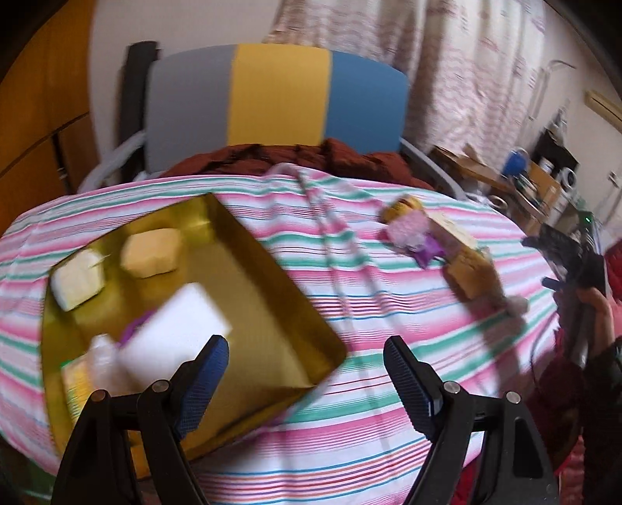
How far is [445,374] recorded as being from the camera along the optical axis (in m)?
0.22

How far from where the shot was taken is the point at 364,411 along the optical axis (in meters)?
0.18

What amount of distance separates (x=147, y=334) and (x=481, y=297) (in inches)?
17.82

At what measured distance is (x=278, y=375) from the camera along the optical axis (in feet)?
0.67

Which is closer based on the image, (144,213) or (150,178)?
(144,213)

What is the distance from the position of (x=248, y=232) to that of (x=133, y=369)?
0.580ft

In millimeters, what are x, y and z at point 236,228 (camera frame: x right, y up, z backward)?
(-82, 50, -272)

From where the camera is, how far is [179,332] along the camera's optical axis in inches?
6.68

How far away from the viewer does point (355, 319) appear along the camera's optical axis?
10.08 inches

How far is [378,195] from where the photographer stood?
18.41 inches

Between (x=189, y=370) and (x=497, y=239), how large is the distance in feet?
2.22

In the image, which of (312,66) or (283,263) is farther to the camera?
(312,66)

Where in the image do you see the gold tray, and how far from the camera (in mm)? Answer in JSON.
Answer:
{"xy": [272, 295], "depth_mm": 258}

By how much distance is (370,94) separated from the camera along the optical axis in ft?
2.55

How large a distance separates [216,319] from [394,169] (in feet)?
1.76

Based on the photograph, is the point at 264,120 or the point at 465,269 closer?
the point at 465,269

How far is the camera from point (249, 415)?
17.5 centimetres

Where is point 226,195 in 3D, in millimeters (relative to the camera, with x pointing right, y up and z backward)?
(-139, 132, -387)
